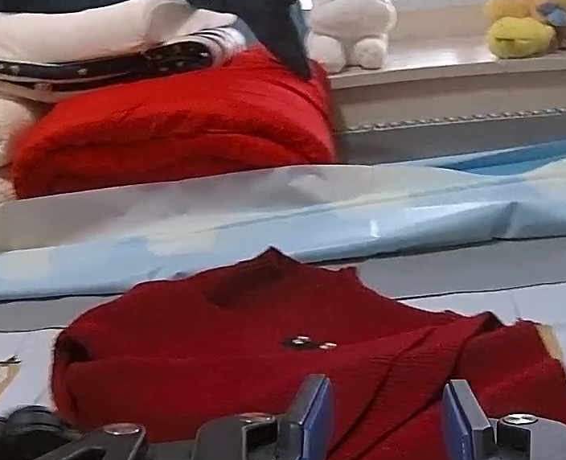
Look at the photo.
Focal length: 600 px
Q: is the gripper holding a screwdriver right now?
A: No, there's no screwdriver in the gripper.
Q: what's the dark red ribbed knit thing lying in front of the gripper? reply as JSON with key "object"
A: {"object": "sweater"}
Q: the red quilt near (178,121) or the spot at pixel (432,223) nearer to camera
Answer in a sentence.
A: It's the spot at pixel (432,223).
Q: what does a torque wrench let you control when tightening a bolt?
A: The tightening torque
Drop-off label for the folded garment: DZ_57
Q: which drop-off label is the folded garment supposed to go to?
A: The folded garment should go to DZ_57.
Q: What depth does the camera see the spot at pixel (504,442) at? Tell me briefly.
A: About 3.6 inches from the camera.
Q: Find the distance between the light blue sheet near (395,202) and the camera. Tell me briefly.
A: About 34.7 inches from the camera.
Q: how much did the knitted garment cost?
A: I can't tell its price from the photo.
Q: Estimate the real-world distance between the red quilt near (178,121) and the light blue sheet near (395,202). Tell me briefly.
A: roughly 14.2 inches
